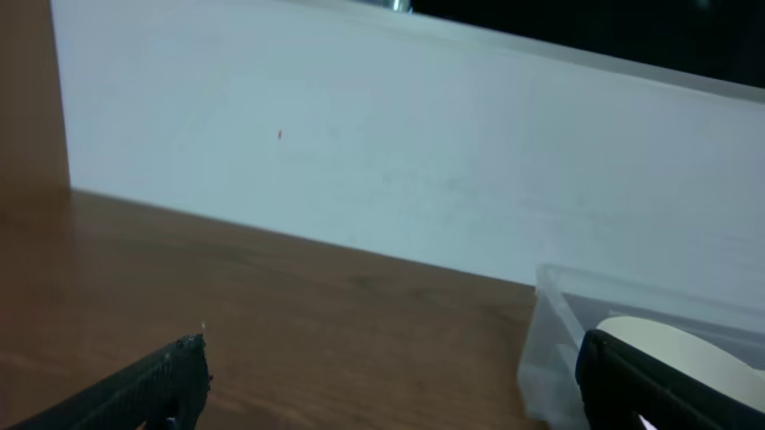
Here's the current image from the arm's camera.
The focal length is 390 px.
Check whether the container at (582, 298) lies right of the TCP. yes
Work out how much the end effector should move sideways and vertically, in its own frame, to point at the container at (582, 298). 22.2 centimetres to the right / 20.3 centimetres down
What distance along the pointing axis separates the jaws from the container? 28.1 centimetres
